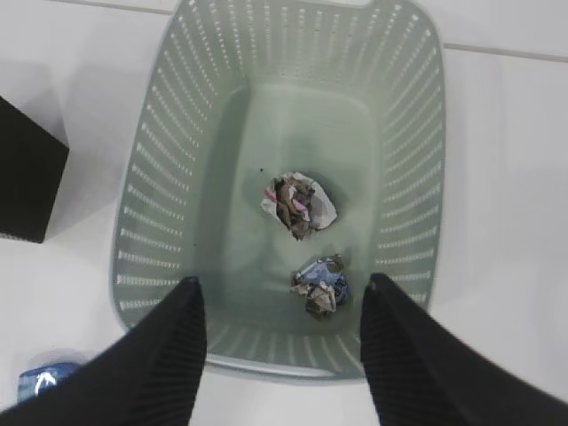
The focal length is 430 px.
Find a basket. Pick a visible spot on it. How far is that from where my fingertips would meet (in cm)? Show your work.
Where the fingertips would meet: pixel (281, 287), depth ≈ 12.1 cm
Basket: pixel (324, 90), depth ≈ 32.3 cm
Ahead = object depth − fingertip depth = 32.3 − 12.1 = 20.2 cm
Right of the fingertips ≈ 3.0 cm
Down from the fingertips ≈ -10.3 cm
Straight-line distance = √(ahead² + right² + down²) = √(20.2² + 3.0² + (-10.3)²) = 22.9 cm
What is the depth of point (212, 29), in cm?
26.9
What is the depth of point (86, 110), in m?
0.324
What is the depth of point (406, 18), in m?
0.246
